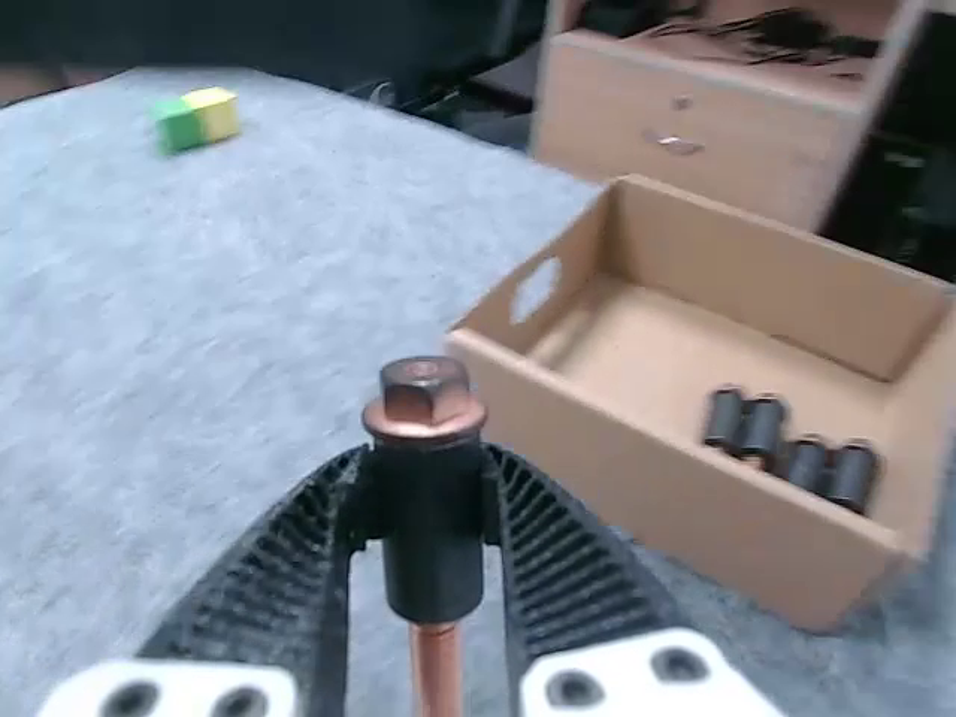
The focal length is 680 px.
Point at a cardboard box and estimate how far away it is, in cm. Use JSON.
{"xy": [684, 295], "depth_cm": 40.9}
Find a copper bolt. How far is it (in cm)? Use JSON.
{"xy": [436, 643], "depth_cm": 13.5}
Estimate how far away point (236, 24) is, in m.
0.73
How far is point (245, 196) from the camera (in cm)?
49.0
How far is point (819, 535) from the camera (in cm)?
22.9
